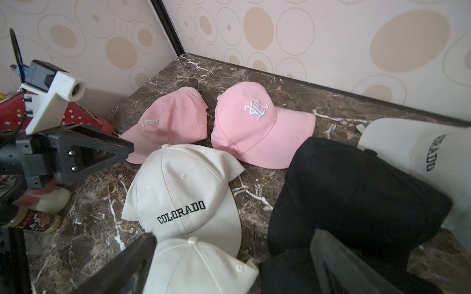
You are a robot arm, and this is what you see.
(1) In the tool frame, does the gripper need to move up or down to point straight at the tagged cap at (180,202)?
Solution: Move down.
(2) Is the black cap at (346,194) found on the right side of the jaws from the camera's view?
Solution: yes
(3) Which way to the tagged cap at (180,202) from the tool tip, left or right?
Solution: Should be left.
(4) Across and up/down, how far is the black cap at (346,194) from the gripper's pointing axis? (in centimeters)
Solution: The gripper should go 13.8 cm right and 5.5 cm down.
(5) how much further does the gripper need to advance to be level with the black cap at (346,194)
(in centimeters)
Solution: 9.8 cm ahead.
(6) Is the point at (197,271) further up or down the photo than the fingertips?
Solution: The point at (197,271) is further down in the photo.
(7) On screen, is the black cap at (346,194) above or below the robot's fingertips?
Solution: The black cap at (346,194) appears above the robot's fingertips in the camera image.
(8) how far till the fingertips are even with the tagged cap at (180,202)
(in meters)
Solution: 0.135 m more.
